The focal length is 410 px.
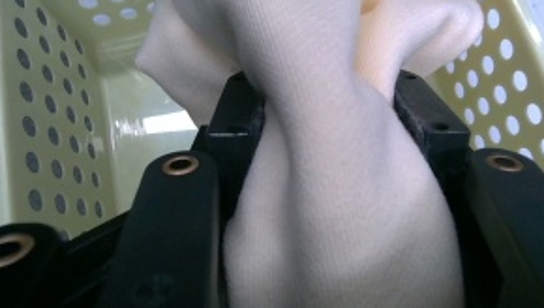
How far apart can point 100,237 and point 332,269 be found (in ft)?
0.134

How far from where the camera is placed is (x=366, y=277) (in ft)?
0.216

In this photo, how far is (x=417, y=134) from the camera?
81 millimetres

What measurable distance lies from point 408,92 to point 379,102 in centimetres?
1.8

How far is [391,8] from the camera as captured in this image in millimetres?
95

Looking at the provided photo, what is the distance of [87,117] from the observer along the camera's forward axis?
0.241 m

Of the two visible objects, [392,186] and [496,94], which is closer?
[392,186]

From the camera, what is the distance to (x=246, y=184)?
0.269ft

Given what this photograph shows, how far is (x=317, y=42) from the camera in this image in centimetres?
7.6

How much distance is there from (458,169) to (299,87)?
0.037 meters

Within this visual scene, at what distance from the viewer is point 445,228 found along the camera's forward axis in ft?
0.235

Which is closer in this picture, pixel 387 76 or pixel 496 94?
pixel 387 76

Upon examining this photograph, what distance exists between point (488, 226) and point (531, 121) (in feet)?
0.457

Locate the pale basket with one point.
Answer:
[44,91]

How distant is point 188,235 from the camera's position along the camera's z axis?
0.203 feet

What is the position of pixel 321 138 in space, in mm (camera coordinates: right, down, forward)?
(9, -3, 71)

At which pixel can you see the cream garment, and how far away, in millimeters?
(316, 184), 70 millimeters

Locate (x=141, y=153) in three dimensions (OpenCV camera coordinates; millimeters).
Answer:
(-78, -1, 252)
